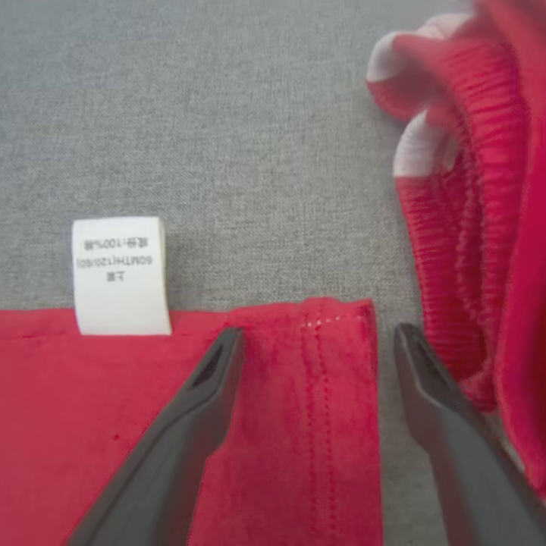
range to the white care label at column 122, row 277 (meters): 0.109
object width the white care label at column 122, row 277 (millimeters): 28
